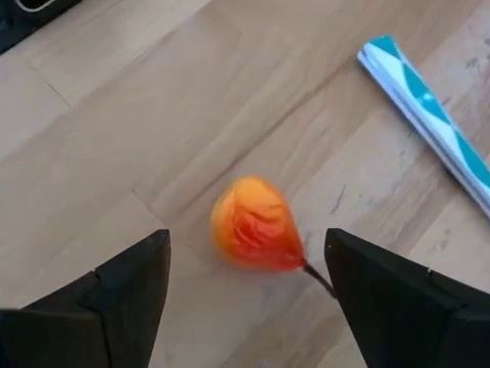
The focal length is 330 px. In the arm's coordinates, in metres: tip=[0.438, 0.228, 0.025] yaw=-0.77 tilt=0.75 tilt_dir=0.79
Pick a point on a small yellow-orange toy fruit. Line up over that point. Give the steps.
Small yellow-orange toy fruit: pixel (255, 222)
Spot straight below the gripper: (246, 241)
Error right in the picture: about 0.003 m
Error up in the picture: about 0.004 m
Picture right, in the arm's axes = (cos(yaw), sin(yaw)) = (cos(-0.77), sin(-0.77)) = (0.718, -0.696)
Picture up, in the arm's axes = (-sin(yaw), cos(yaw)) = (0.696, 0.718)
Move = error right * picture right + error up * picture up = 0.003 * (0.718, -0.696) + 0.004 * (0.696, 0.718) = (0.005, 0.001) m
New position = tip + move = (0.438, 0.228) + (0.005, 0.001) = (0.443, 0.229) m
Distance to move = sqrt(0.005^2 + 0.001^2) = 0.005 m
Lined up before the move (within 0.02 m)? 0.005 < 0.02, so yes
